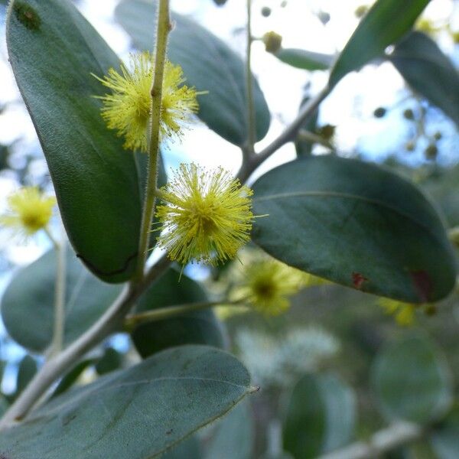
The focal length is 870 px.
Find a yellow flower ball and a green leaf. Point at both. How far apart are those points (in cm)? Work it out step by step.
Yellow flower ball: pixel (139, 101), depth ≈ 9.3 cm
Green leaf: pixel (355, 227), depth ≈ 10.5 cm
Gap across the image ≈ 2.8 cm
Depth gap = 10.5 − 9.3 = 1.2 cm
Distance = √(gap across the image² + depth gap²) = √(2.8² + 1.2²) = 3.0 cm
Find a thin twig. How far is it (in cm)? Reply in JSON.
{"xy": [58, 296], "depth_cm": 11.9}
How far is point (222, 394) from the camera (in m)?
0.09
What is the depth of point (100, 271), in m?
0.10
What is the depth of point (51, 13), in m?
0.09
